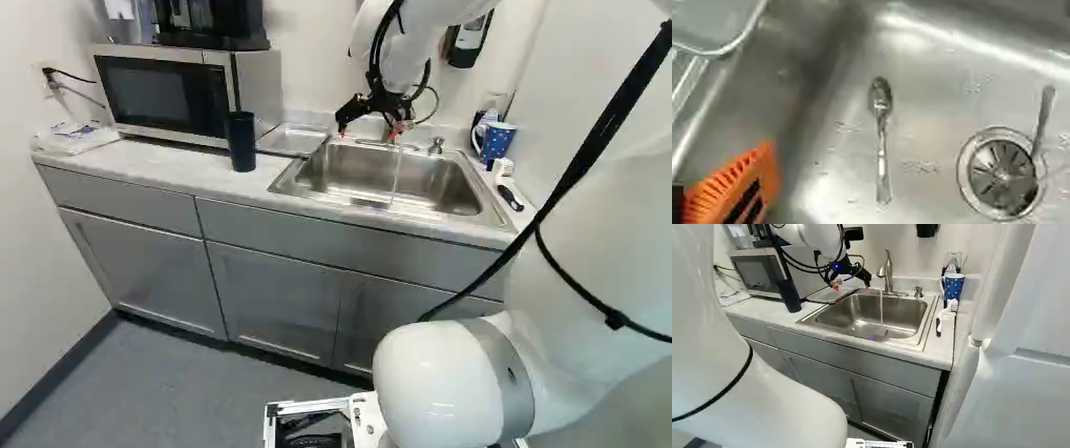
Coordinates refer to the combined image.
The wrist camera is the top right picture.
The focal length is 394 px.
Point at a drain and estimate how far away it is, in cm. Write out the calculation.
Location: (1000, 175)
Opposite edges: (979, 134), (1020, 215)
Apparent size = √((1020 - 979)² + (215 - 134)²) = 91 px
Real size ≈ 11.0 cm
Distance = focal length × real size / apparent size = 394 × 11.0 / 91 = 47.6 cm
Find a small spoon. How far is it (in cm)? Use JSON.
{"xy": [883, 125], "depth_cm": 52.1}
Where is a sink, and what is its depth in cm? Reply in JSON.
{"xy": [930, 45], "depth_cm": 54.4}
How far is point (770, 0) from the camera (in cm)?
32.7
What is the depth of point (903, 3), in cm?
53.3
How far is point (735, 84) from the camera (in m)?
0.337
